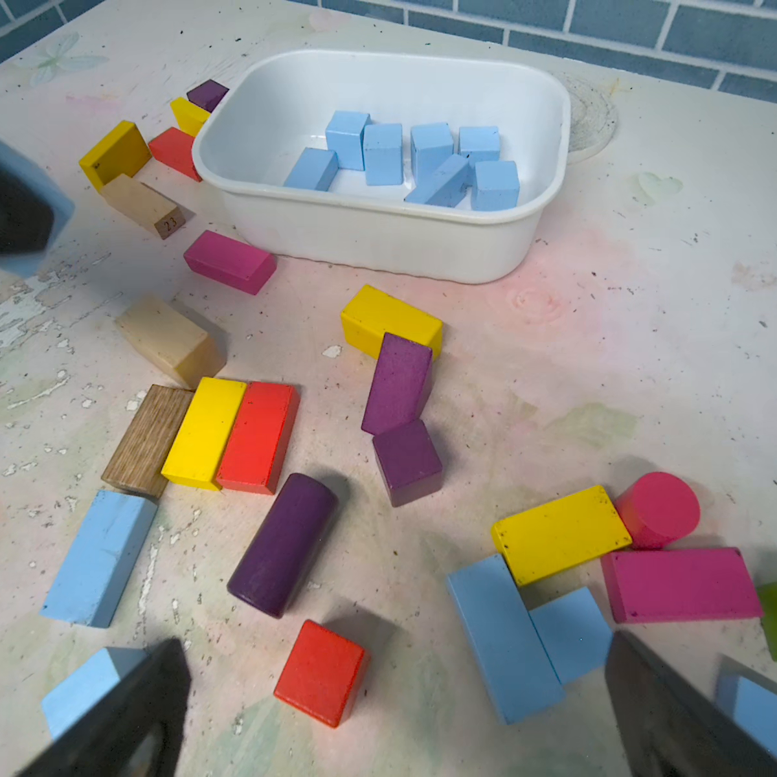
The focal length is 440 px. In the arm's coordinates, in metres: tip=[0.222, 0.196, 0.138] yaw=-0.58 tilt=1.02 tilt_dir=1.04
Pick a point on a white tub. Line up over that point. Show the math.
White tub: pixel (348, 225)
Going straight down, the gripper lands at: (409, 674)
Error right in the image ≈ -0.033 m
Error up in the image ≈ 0.233 m
Image right, in the arm's axes = (cos(yaw), sin(yaw)) = (cos(-0.58), sin(-0.58)) = (0.836, -0.548)
Image up, in the arm's axes = (-sin(yaw), cos(yaw)) = (0.548, 0.836)
Move = error right × image right + error up × image up = -0.033 × (0.836, -0.548) + 0.233 × (0.548, 0.836) = (0.100, 0.213) m
New position = tip + move = (0.222, 0.196) + (0.100, 0.213) = (0.322, 0.409) m
Length of the move = √(0.100² + 0.213²) = 0.235 m
Lined up to begin with (within 0.02 m)? 0.235 ≥ 0.02, so no
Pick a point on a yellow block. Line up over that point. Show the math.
Yellow block: pixel (572, 529)
Going straight down, the gripper lands at: (409, 674)
Error right in the image ≈ 0.081 m
Error up in the image ≈ 0.058 m
Image right, in the arm's axes = (cos(yaw), sin(yaw)) = (cos(-0.58), sin(-0.58)) = (0.836, -0.548)
Image up, in the arm's axes = (-sin(yaw), cos(yaw)) = (0.548, 0.836)
Move = error right × image right + error up × image up = 0.081 × (0.836, -0.548) + 0.058 × (0.548, 0.836) = (0.100, 0.004) m
New position = tip + move = (0.222, 0.196) + (0.100, 0.004) = (0.322, 0.200) m
Length of the move = √(0.100² + 0.004²) = 0.100 m
Lined up to begin with (within 0.02 m)? 0.100 ≥ 0.02, so no
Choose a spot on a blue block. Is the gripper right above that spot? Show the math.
Blue block: pixel (520, 678)
Going straight down, the gripper lands at: (409, 674)
Error right in the image ≈ 0.047 m
Error up in the image ≈ -0.001 m
Image right, in the arm's axes = (cos(yaw), sin(yaw)) = (cos(-0.58), sin(-0.58)) = (0.836, -0.548)
Image up, in the arm's axes = (-sin(yaw), cos(yaw)) = (0.548, 0.836)
Move = error right × image right + error up × image up = 0.047 × (0.836, -0.548) + (-0.001) × (0.548, 0.836) = (0.039, -0.027) m
New position = tip + move = (0.222, 0.196) + (0.039, -0.027) = (0.261, 0.169) m
Length of the move = √(0.039² + (-0.027)²) = 0.047 m
Lined up (within 0.02 m)? 0.047 ≥ 0.02, so no
